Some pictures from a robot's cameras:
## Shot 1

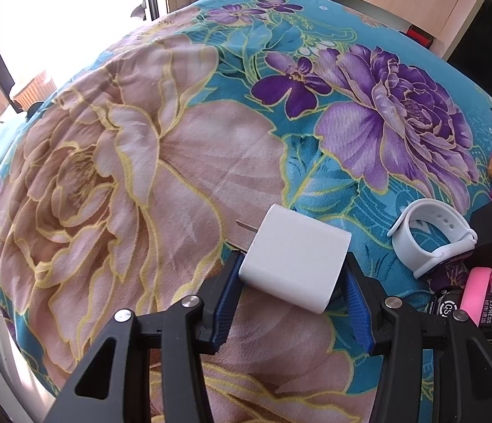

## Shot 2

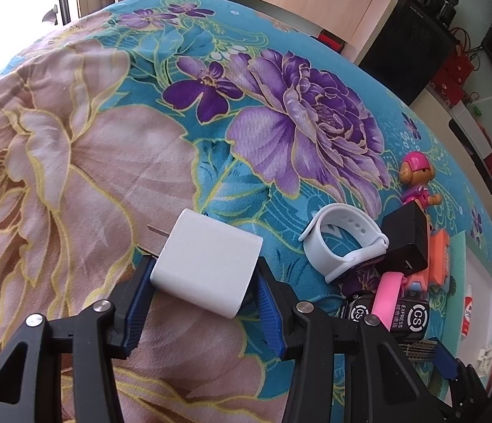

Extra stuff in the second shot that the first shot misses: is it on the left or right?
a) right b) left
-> a
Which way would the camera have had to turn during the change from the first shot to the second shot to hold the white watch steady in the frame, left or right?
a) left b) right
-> a
